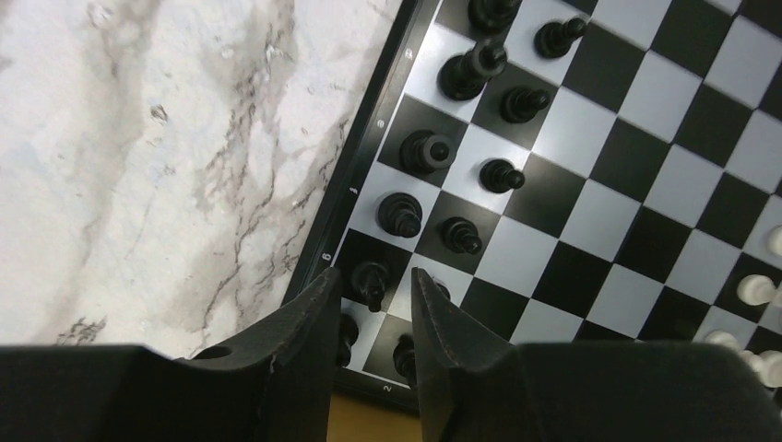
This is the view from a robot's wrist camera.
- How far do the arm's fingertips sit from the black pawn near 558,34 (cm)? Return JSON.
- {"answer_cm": 12.6}
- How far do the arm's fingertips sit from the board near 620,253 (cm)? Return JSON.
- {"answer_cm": 12.8}
